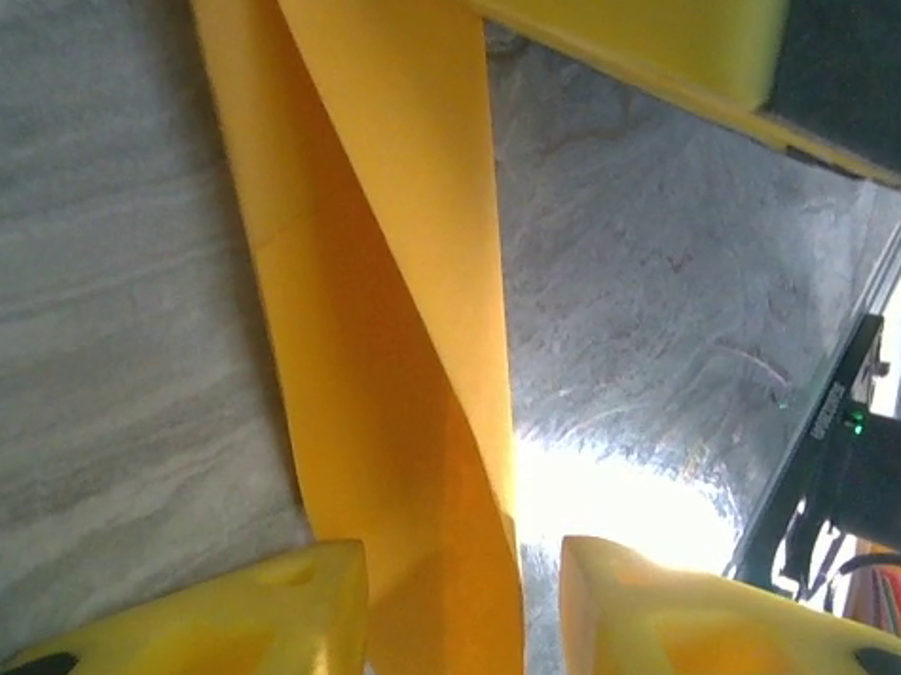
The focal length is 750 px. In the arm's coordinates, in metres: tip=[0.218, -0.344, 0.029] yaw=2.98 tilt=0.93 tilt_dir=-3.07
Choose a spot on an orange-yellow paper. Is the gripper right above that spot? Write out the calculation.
Orange-yellow paper: at (346, 71)
Where the gripper would land: (404, 552)
Offset right in the image ≈ -0.007 m
Offset up in the image ≈ 0.062 m
Image right, in the arm's axes = (cos(yaw), sin(yaw)) = (cos(2.98), sin(2.98)) = (-0.987, 0.161)
Image up, in the arm's axes = (-sin(yaw), cos(yaw)) = (-0.161, -0.987)
Move = offset right * image right + offset up * image up = -0.007 * (-0.987, 0.161) + 0.062 * (-0.161, -0.987) = (-0.003, -0.062) m
Goal = tip + move = (0.218, -0.344) + (-0.003, -0.062) = (0.215, -0.406) m
Distance to move = sqrt((-0.003)^2 + (-0.062)^2) = 0.062 m
Lined up (within 0.02 m)? 0.062 >= 0.02, so no
